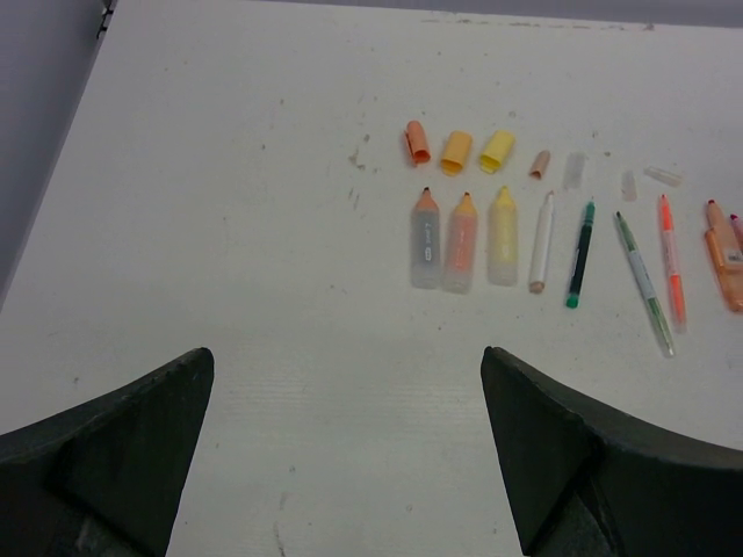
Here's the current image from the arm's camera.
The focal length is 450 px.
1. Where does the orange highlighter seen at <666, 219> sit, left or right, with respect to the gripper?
I'd say right.
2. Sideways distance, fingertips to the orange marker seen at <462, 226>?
Around 0.09 m to the right.
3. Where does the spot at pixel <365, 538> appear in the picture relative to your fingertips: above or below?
The spot at pixel <365, 538> appears below the fingertips in the picture.
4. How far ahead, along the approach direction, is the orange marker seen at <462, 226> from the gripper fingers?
The orange marker seen at <462, 226>: 0.24 m.
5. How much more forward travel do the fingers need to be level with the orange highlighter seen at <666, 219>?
0.26 m or so.
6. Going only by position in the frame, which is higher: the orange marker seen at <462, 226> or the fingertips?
The orange marker seen at <462, 226> is higher in the frame.
